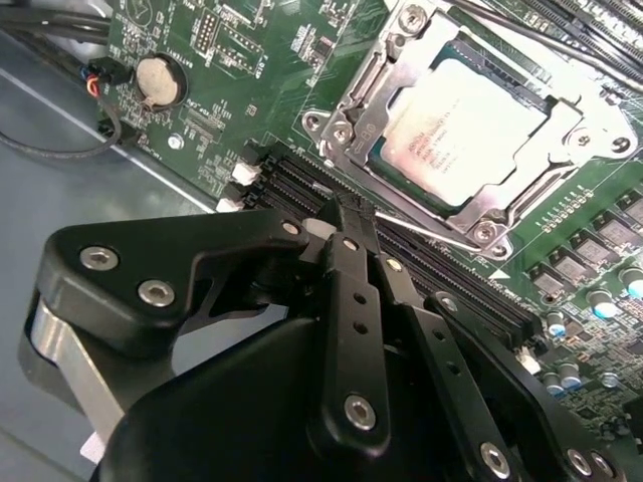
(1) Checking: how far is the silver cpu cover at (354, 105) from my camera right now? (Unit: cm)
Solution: around 14.9 cm
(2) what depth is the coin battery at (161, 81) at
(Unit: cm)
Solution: around 16.8 cm
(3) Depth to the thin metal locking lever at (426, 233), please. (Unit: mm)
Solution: around 171 mm
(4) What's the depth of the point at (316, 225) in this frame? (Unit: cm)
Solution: around 12.8 cm
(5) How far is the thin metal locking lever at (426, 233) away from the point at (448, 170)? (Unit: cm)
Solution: around 3.3 cm
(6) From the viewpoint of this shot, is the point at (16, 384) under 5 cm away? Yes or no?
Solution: no
